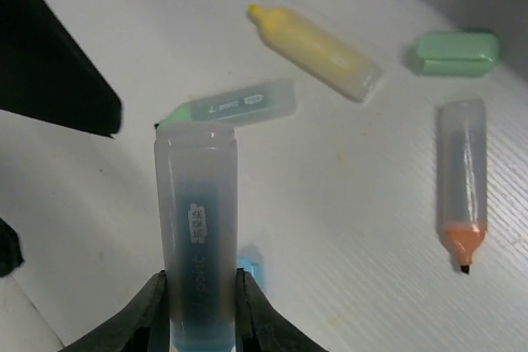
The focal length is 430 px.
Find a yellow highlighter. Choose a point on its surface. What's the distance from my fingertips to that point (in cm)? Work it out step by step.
Where the fingertips would meet: at (204, 281), depth ≈ 14.9 cm
Yellow highlighter: at (328, 58), depth ≈ 27.0 cm
Ahead = object depth - fingertip depth = 27.0 - 14.9 = 12.1 cm
Right of the fingertips ≈ 7.5 cm
Down from the fingertips ≈ -12.6 cm
Total distance = sqrt(ahead^2 + right^2 + down^2) = sqrt(12.1^2 + 7.5^2 + (-12.6)^2) = 19.0 cm
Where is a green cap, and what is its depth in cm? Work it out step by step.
Position in the image: (445, 53)
Edge pixels: (458, 32), (458, 75)
Apparent size = 75 - 32 = 43 px
True size ≈ 2.4 cm
Distance from the camera = focal length * true size / apparent size = 430 * 2.4 / 43 = 24.0 cm
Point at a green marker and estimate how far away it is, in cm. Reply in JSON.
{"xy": [266, 101], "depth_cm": 28.2}
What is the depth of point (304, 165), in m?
0.29
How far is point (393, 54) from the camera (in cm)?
26.9
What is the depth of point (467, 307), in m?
0.26
